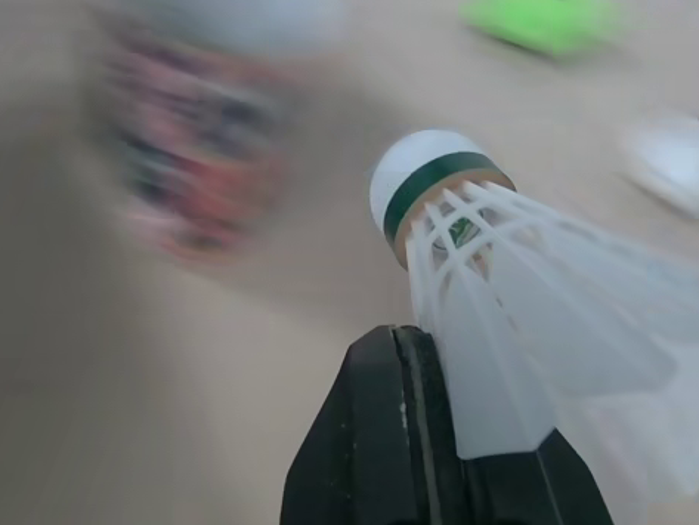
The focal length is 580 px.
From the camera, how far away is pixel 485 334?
7.3 centimetres

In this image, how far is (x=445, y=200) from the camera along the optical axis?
0.104 meters

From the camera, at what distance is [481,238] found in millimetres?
93

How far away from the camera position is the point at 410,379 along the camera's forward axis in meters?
0.069

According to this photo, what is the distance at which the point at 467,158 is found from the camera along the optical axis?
0.358ft

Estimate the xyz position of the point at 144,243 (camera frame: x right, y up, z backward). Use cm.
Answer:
(-10.3, 0.9, -29.5)

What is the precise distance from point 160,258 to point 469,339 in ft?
0.790

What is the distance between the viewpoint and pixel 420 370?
7.0 centimetres

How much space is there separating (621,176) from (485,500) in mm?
368

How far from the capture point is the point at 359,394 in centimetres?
6.7

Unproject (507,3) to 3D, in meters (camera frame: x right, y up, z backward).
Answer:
(0.129, 0.210, -0.475)

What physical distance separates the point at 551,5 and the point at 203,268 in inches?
14.12

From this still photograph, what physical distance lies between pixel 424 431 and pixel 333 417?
1.1 cm

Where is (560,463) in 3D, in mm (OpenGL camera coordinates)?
(23, -21, -60)

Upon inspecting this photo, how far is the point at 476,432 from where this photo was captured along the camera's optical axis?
63mm

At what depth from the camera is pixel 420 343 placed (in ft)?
0.247
